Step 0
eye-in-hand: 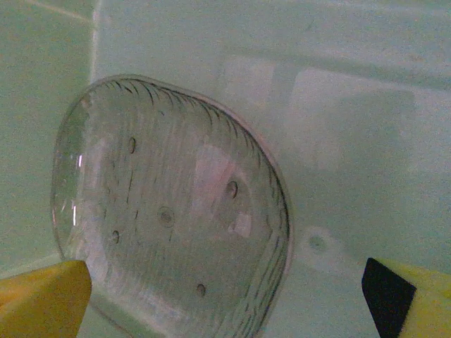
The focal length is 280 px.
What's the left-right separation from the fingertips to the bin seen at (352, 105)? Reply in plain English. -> Should be 4.9 centimetres to the right.
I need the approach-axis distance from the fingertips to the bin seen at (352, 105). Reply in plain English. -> Roughly 4.0 centimetres.
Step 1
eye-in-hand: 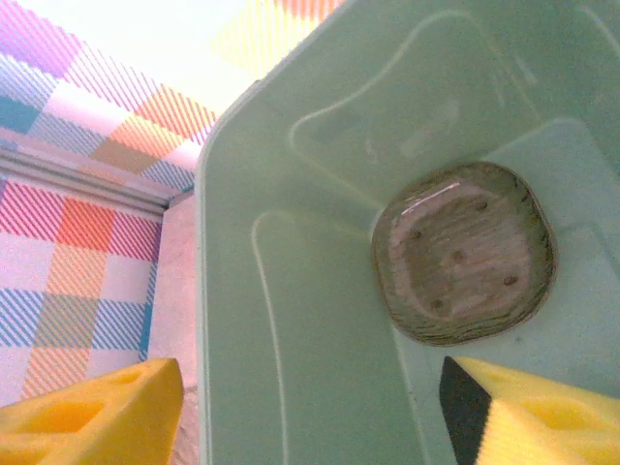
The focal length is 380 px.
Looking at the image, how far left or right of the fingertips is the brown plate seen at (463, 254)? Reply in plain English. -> 13.0 centimetres to the right, more or less.
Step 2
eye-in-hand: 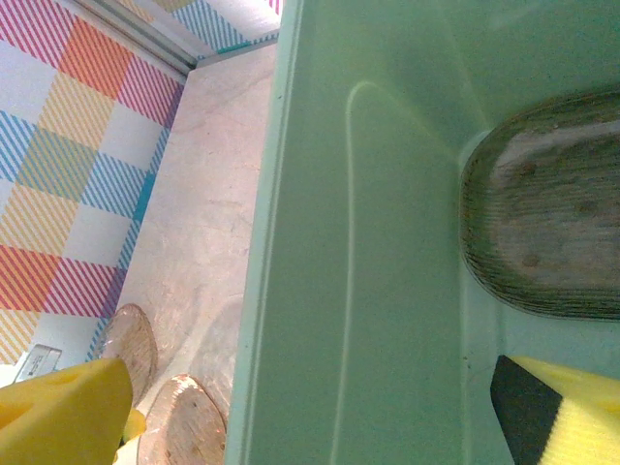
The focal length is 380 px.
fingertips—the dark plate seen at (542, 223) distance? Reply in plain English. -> 22.7 centimetres.
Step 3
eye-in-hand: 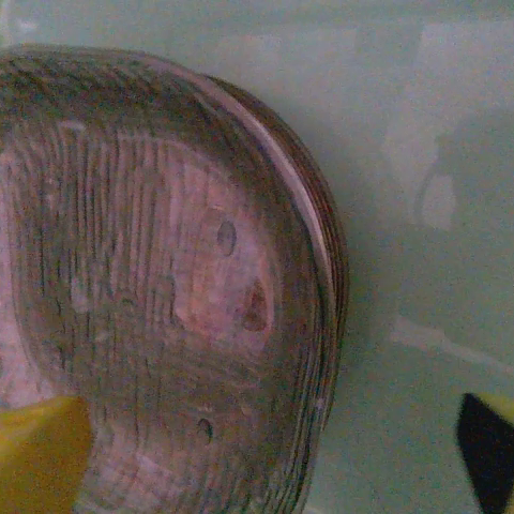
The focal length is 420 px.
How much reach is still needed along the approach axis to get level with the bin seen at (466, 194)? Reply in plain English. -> 4.0 centimetres along the approach axis.
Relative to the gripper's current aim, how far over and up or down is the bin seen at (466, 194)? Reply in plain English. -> Slide 5.1 centimetres to the right and 3.8 centimetres up.
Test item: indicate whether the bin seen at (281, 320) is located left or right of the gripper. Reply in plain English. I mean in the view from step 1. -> Confirmed: left.
